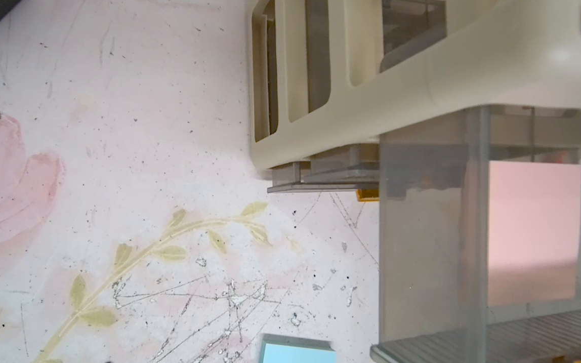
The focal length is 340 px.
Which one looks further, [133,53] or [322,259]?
[322,259]

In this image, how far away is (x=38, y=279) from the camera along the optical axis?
0.810 feet

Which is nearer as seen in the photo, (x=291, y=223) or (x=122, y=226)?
(x=122, y=226)

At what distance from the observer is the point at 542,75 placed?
112 millimetres

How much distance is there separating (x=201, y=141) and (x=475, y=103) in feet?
0.77

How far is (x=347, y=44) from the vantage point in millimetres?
183

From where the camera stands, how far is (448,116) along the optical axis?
14.9cm

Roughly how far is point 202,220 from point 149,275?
6.6 centimetres

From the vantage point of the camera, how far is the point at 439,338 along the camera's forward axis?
6.07 inches

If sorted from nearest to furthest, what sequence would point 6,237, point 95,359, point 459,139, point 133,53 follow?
point 459,139 < point 6,237 < point 95,359 < point 133,53

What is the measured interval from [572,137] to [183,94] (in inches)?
11.39

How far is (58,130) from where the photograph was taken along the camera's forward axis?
0.26 metres

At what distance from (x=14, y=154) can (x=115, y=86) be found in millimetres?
98

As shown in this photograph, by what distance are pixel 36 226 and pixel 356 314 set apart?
317mm

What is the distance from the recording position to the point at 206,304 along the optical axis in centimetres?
30.4

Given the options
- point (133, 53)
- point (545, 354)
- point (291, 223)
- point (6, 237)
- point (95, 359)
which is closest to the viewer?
point (545, 354)

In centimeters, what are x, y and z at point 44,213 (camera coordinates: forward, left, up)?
(25.3, 20.5, -2.5)

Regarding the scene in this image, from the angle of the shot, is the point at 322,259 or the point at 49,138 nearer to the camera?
the point at 49,138

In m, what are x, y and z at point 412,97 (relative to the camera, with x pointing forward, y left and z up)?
(0.145, -0.046, 0.030)

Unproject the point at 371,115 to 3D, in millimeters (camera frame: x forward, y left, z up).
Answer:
(168, -36, 28)

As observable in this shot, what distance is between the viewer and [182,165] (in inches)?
12.02

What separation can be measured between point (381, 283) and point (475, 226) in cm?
6.4

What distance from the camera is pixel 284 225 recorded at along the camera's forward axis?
34.4 centimetres
